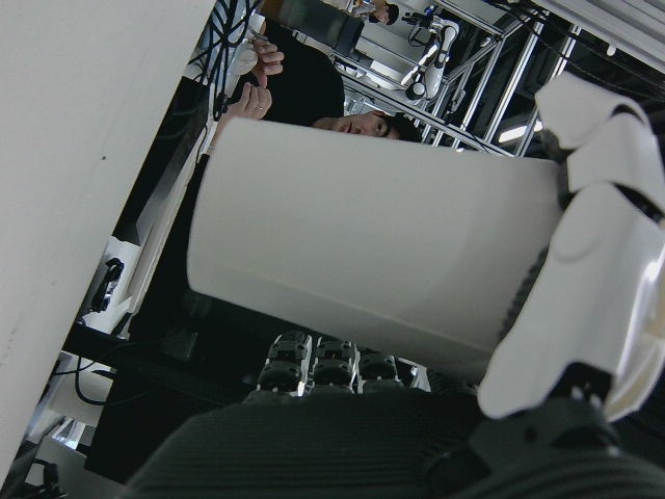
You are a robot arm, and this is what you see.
Query: How much is the distance from the point at <101, 164> to the point at <124, 391>? In millimetres, please. No need to be exact.
Result: 434 millimeters
Query: Where along the depth axis is the point at <101, 164>, counting from the camera? In millimetres, please. No need to be exact.
Result: 393 millimeters
Query: What's the spatial distance between the point at <247, 73> and the point at <302, 83>? In millimetres, please. No need to be exact.
Result: 239 millimeters
Query: Can you tell me which is farther away, the point at <299, 183> or the point at <311, 87>?
Result: the point at <311, 87>
Query: How far does the point at <302, 83> lie from the point of view of this shot? In millimetres, please. No need to be exact.
Result: 1333 millimeters
Query: Depth to the point at <247, 73>, please. In millimetres, please. No need to be exact.
Result: 1129 millimeters
Query: Estimate depth: the point at <124, 391>. In millimetres, please. No need to be exact.
Result: 706 millimeters
